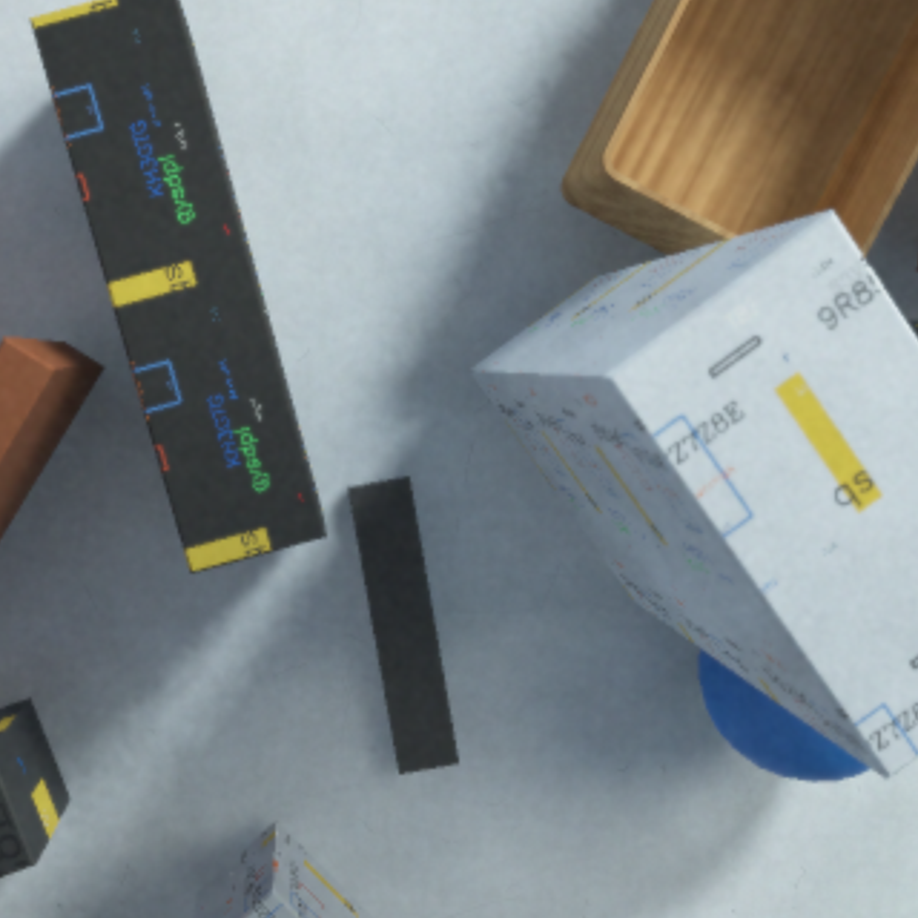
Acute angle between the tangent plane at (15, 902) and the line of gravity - 90°
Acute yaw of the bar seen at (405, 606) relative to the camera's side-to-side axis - 80°
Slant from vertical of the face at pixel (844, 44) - 90°
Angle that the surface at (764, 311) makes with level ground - 0°
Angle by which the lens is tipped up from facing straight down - 8°
